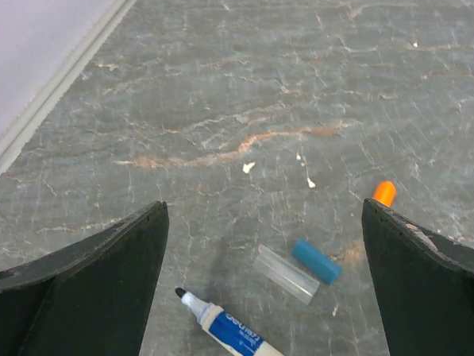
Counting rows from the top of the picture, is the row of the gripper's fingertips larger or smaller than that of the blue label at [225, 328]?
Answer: smaller
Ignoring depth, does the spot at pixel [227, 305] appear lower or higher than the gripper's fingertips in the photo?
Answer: lower
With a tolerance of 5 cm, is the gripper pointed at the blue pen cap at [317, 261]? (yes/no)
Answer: no
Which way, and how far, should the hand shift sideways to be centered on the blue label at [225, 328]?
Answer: left: 2.1 cm
